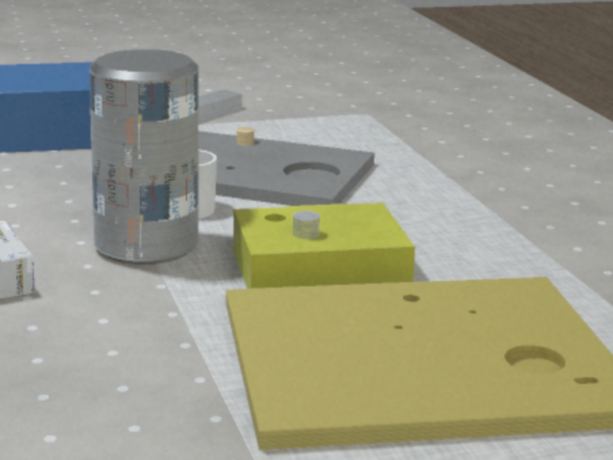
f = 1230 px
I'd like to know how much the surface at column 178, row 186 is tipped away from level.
approximately 90°
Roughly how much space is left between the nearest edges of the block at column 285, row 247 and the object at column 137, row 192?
approximately 0.9 in
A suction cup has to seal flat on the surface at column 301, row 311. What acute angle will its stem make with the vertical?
approximately 0°
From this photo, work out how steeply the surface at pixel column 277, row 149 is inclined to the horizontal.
approximately 0°
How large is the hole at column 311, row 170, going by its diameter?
approximately 1.7 in
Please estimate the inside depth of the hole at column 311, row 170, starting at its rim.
approximately 0.2 in
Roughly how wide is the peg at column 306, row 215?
approximately 0.6 in
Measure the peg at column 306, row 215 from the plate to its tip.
approximately 0.5 in
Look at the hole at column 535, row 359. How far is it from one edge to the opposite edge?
approximately 1.2 in
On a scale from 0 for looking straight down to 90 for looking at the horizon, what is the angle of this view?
approximately 68°
